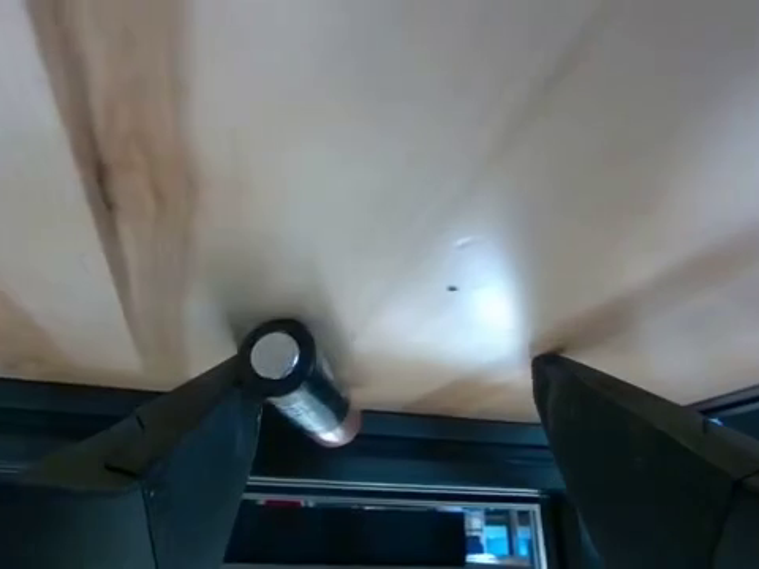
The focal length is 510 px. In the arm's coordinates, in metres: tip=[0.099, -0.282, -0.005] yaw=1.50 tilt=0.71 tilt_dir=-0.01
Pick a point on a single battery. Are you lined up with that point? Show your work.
Single battery: pixel (296, 380)
Where the gripper would land if it went straight down: (400, 345)
Offset right in the image ≈ -0.021 m
Offset up in the image ≈ 0.015 m, after correcting for the viewing angle (in raw pixels, the point is below the landing spot)
Image right, in the arm's axes = (cos(yaw), sin(yaw)) = (cos(1.50), sin(1.50)) = (0.071, 0.997)
Image up, in the arm's axes = (-sin(yaw), cos(yaw)) = (-0.997, 0.071)
Move = offset right × image right + offset up × image up = -0.021 × (0.071, 0.997) + 0.015 × (-0.997, 0.071) = (-0.016, -0.020) m
New position = tip + move = (0.099, -0.282) + (-0.016, -0.020) = (0.083, -0.302) m
Distance to move = √((-0.016)² + (-0.020)²) = 0.026 m
Lined up (within 0.02 m)? 0.026 ≥ 0.02, so no
